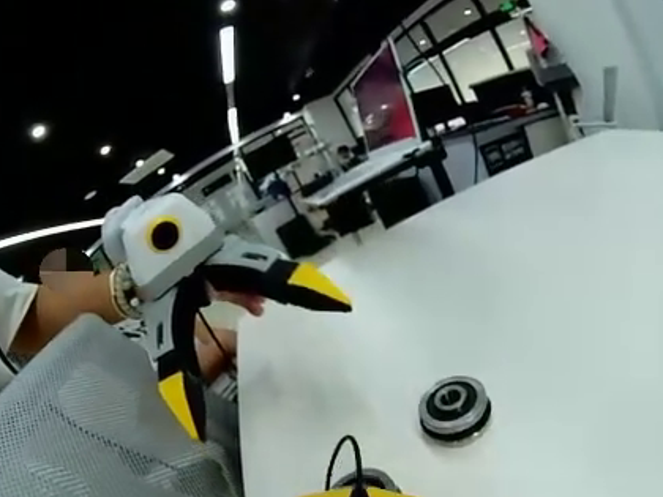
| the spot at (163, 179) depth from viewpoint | 453.8cm |
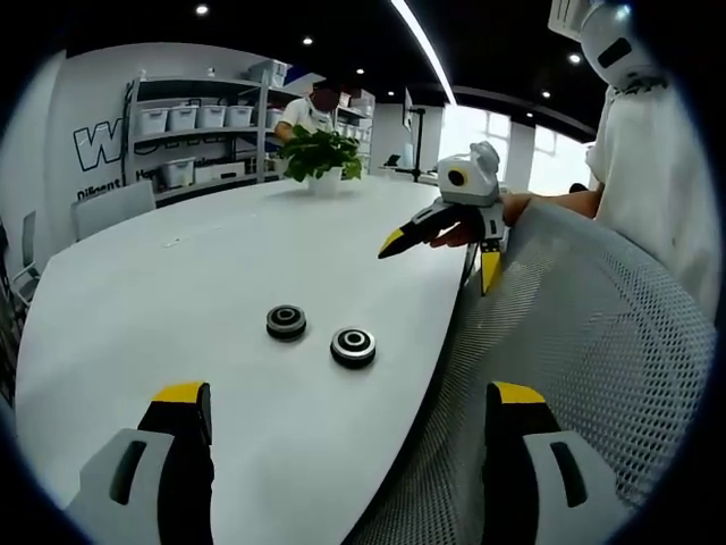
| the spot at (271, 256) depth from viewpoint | 42.3cm |
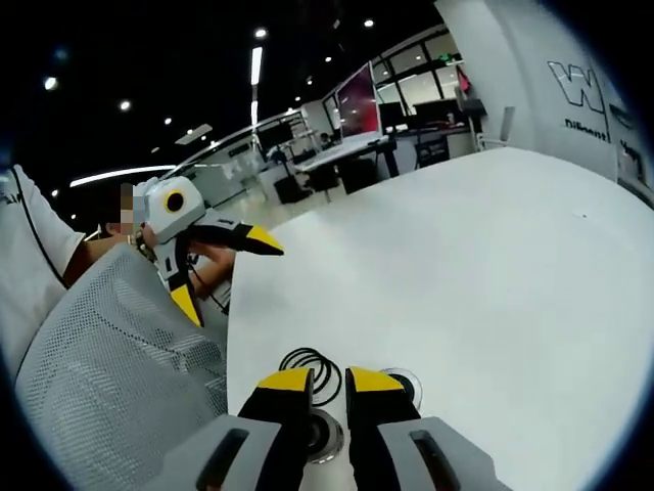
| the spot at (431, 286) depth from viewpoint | 20.3cm |
